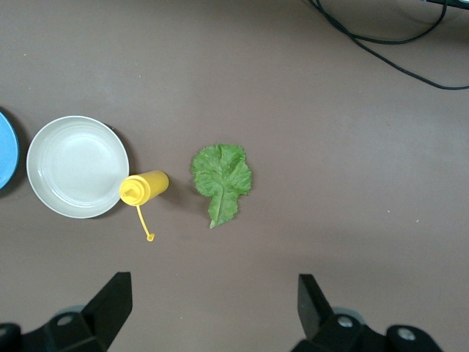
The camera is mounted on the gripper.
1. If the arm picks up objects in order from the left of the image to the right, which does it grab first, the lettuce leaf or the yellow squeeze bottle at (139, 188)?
the yellow squeeze bottle
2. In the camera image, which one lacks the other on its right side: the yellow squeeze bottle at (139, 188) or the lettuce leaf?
the lettuce leaf
